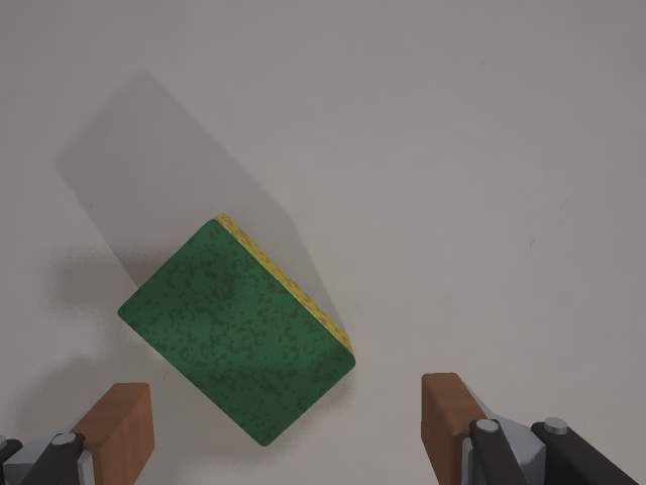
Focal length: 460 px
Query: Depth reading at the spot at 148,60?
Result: 21.5 centimetres
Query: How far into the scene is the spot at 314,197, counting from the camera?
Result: 22.8 centimetres
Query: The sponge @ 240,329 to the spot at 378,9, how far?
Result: 15.9 centimetres
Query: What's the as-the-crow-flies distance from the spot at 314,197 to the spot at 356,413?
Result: 11.7 centimetres
